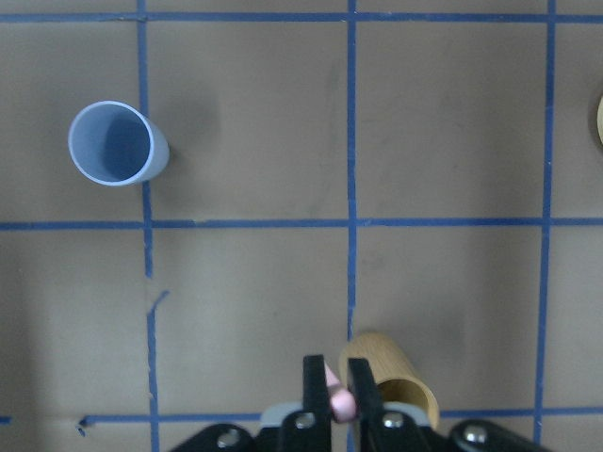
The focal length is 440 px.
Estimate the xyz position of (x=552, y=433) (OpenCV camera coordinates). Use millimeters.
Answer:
(313, 269, 552)

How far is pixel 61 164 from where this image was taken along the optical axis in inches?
20.20

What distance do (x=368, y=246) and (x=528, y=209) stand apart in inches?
7.80

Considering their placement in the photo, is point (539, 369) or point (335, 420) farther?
point (539, 369)

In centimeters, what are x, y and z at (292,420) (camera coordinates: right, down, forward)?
(-0.4, 5.1, 11.3)

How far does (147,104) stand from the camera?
50.9 centimetres

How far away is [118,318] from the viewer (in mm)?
529

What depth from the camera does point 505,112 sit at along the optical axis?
0.517 metres

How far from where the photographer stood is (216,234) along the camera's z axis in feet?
1.714

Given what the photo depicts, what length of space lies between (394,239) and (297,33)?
0.268 m

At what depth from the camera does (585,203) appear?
1.733 ft

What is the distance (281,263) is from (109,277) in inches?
8.16

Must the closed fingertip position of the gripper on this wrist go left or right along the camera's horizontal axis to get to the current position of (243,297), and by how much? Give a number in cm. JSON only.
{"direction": "left", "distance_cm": 8.8}

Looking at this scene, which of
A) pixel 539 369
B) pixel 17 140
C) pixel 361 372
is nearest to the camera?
pixel 361 372

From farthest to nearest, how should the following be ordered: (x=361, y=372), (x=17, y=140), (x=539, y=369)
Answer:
1. (x=539, y=369)
2. (x=17, y=140)
3. (x=361, y=372)

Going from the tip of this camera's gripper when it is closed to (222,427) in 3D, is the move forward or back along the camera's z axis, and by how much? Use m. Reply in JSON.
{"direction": "back", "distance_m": 0.053}

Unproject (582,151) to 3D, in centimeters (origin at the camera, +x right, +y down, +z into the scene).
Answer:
(33.2, -8.7, 52.3)

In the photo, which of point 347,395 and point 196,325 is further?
point 196,325

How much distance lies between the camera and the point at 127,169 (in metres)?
0.506

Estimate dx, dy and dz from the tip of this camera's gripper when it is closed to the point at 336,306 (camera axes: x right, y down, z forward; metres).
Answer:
(0.026, 0.042, 0.373)

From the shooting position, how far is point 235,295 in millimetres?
529

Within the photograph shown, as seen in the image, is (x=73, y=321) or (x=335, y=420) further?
(x=73, y=321)

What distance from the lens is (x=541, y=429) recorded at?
0.551 meters

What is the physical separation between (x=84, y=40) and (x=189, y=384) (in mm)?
428

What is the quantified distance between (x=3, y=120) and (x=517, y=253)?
634 mm

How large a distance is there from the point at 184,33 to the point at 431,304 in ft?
1.431

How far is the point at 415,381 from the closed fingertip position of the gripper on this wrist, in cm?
28.7
